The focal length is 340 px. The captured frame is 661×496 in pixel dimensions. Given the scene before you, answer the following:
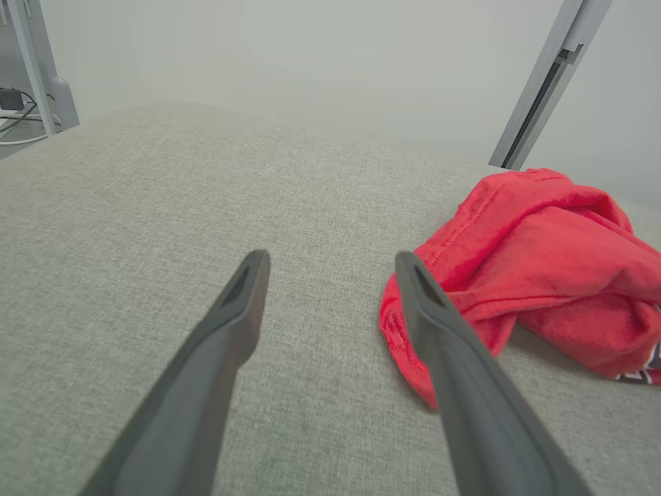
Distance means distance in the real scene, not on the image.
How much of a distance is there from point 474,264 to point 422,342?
12.9 centimetres

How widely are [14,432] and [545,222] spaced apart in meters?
0.266

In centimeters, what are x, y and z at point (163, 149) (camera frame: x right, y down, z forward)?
(-15.4, -9.1, 31.5)

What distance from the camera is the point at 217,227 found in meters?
0.231

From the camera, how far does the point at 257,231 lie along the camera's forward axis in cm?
23.3

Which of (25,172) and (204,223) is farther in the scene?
(25,172)

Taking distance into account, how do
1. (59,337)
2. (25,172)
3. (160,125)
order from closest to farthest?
(59,337) < (25,172) < (160,125)

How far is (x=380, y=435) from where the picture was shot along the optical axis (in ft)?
0.482

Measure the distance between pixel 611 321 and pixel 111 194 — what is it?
0.318 m

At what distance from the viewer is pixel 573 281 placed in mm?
151

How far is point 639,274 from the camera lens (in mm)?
143

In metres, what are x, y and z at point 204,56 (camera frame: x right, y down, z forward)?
(-0.258, -0.391, 0.687)

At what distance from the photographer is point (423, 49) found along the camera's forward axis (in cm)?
59.6

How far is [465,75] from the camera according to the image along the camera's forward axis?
1.995 feet

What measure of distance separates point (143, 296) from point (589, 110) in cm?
78.0

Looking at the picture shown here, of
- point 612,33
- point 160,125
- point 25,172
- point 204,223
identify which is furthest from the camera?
point 612,33

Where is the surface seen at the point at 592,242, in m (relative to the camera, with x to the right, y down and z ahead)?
(0.132, -0.002, 0.164)

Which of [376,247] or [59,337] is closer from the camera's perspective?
[59,337]

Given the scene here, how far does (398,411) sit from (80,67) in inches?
39.09

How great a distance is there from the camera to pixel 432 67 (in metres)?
0.612

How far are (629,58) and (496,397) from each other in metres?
0.774

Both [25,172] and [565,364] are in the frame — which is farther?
[25,172]

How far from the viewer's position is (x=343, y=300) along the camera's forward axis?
0.646 feet
